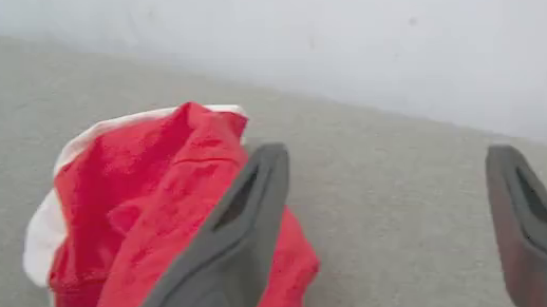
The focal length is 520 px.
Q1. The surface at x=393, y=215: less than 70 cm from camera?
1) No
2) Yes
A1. 2)

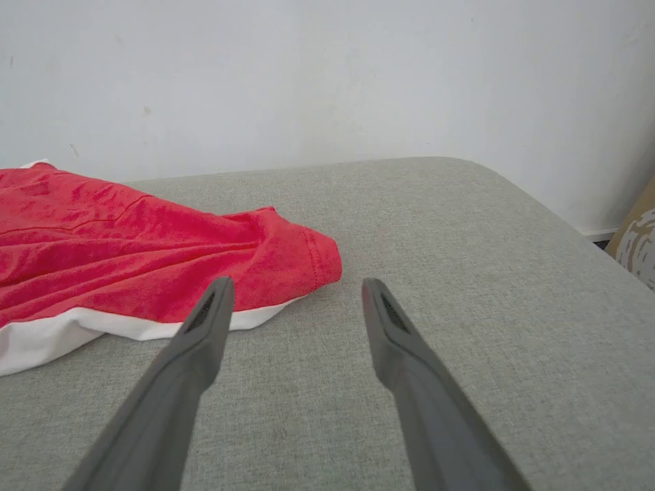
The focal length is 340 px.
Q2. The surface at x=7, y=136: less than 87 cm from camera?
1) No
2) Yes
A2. 2)

